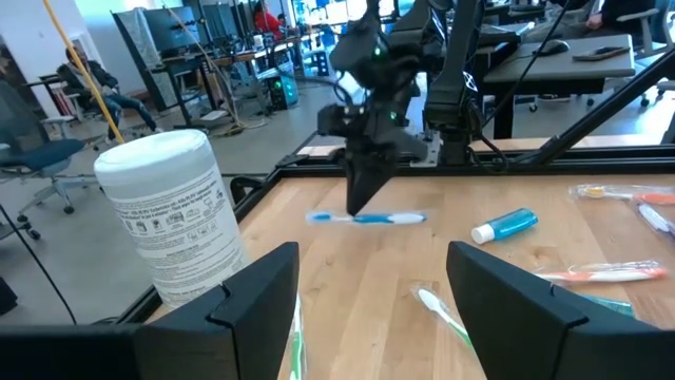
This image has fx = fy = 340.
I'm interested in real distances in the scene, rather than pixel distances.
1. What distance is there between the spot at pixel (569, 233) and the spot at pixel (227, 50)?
Best guess: 472.4 cm.
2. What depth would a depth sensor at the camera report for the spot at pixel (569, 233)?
Estimated at 44.2 cm.
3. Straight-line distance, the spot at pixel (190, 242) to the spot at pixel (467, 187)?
About 45.0 cm.
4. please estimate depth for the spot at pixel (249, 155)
I'd say 335.5 cm.
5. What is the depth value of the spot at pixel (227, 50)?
Close to 439.3 cm.
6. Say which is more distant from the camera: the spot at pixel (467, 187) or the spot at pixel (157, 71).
The spot at pixel (157, 71), by depth.
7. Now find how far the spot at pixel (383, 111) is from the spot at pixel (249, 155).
Straight line: 308.0 cm.
